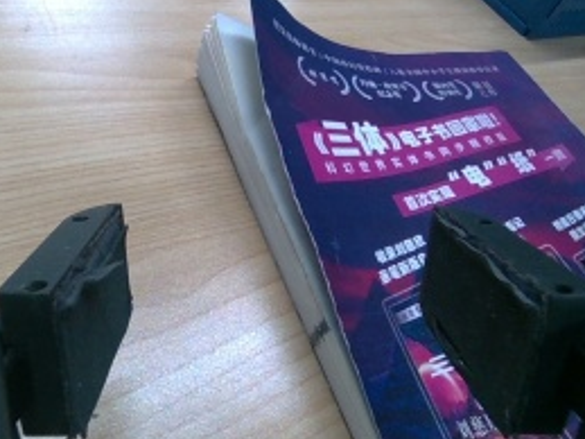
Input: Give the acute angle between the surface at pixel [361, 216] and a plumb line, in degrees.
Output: 74°
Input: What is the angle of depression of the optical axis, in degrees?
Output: 48°
